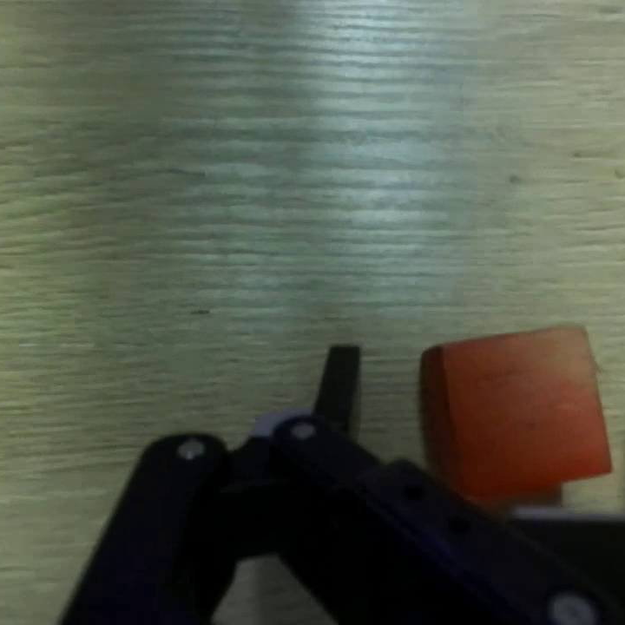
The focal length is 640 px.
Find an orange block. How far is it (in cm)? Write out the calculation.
Location: (511, 406)
Opposite edges: (498, 335), (526, 496)
Span in pixels = sqrt((526 - 498)^2 + (496 - 335)^2) = 163 px
Actual span ≈ 4.6 cm
Depth = focal length * actual span / span in pixels = 640 * 4.6 / 163 = 18.1 cm
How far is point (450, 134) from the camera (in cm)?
21.8
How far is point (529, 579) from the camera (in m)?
0.075
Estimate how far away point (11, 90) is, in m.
0.208
